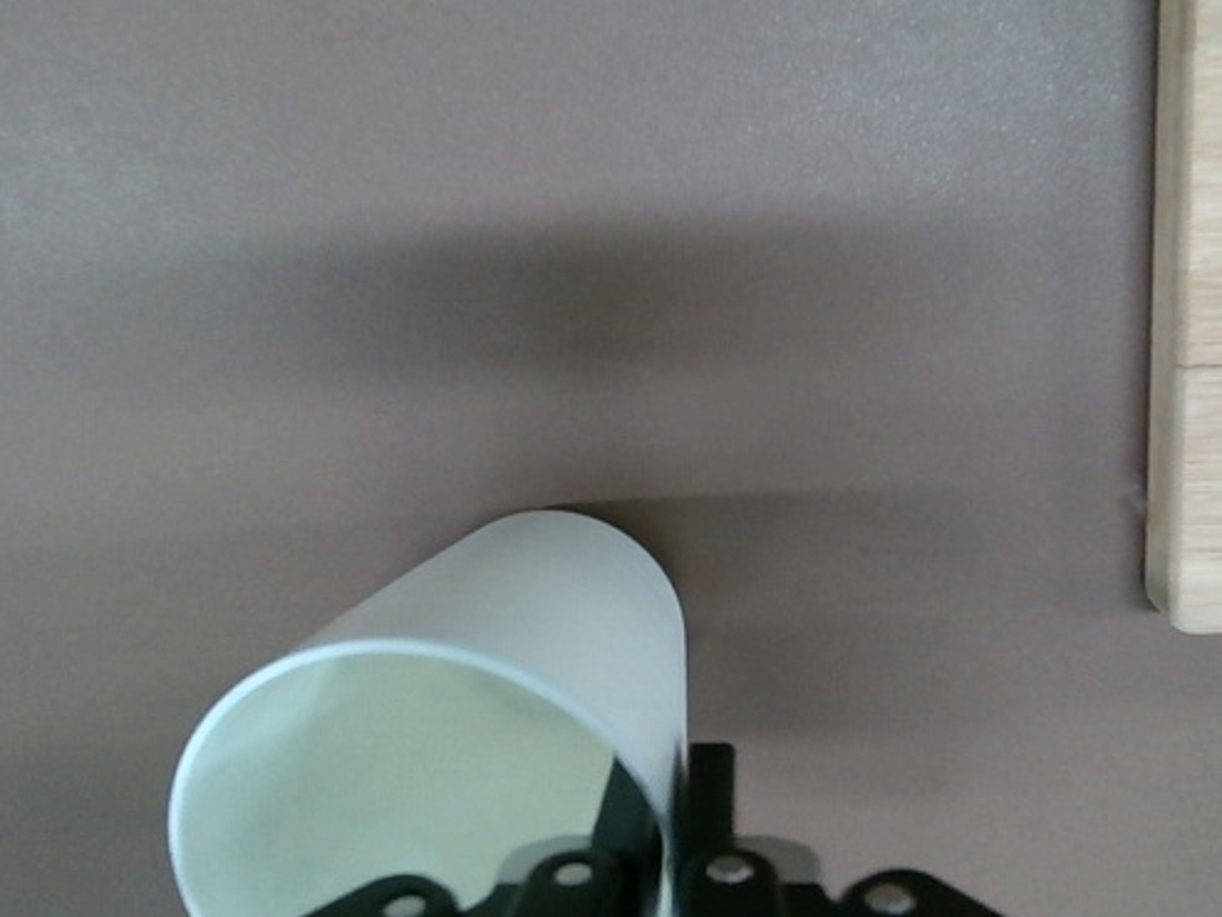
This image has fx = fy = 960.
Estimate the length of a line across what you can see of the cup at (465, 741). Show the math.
Real span ~ 6.9 cm
Opposite edges: (204, 718), (680, 760)
Span in the image = sqrt((680 - 204)**2 + (760 - 718)**2) = 478 px
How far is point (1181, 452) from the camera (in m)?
0.183
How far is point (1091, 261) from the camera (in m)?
0.187
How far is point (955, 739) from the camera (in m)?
0.215
